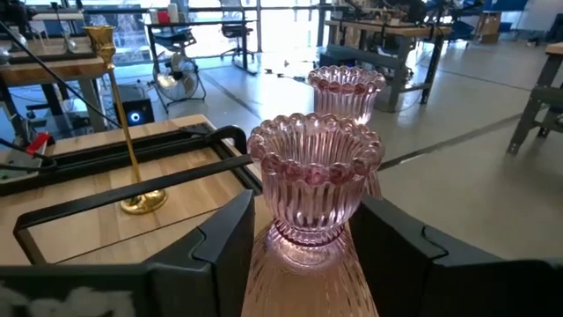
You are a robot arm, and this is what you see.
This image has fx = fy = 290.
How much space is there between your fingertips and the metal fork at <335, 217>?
I don't see the metal fork anywhere in the frame.
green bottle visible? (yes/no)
No.
Check whether the camera can see a pink holder. (yes/no)
Yes.
